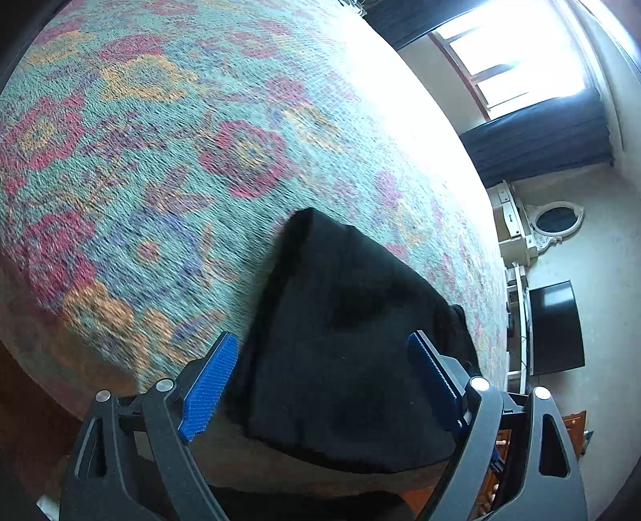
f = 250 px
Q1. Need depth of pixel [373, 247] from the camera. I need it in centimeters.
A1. It's 18.6 centimeters away.

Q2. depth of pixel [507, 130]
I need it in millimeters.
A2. 1914 millimeters from the camera.

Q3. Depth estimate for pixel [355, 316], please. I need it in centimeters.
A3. Its depth is about 16.3 centimeters.

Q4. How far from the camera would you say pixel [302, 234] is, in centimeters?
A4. It's 14.9 centimeters away.

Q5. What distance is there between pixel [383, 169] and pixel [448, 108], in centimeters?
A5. Just about 295.3 centimeters.

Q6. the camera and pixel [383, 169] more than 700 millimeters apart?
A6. No

